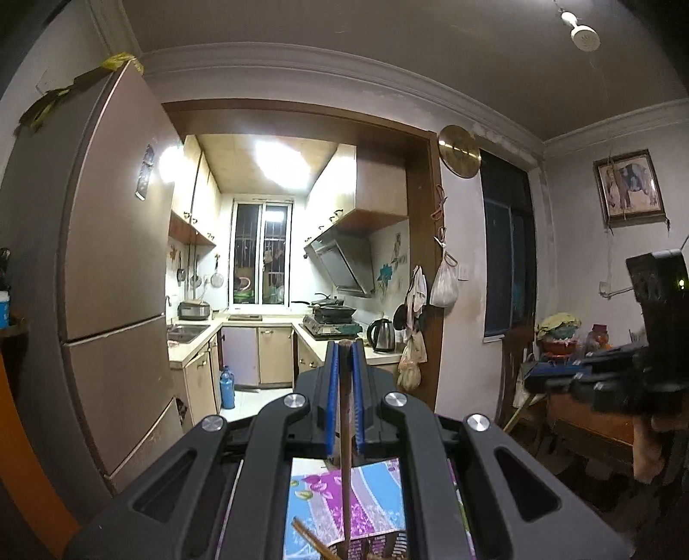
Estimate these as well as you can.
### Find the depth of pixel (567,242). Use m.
1.610 m.

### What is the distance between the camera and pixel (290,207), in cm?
331.0 cm.

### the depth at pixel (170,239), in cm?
217.9 cm.

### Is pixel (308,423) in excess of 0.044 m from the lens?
Yep.

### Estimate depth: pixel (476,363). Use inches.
56.7 in.

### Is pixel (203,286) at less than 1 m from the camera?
Nope.

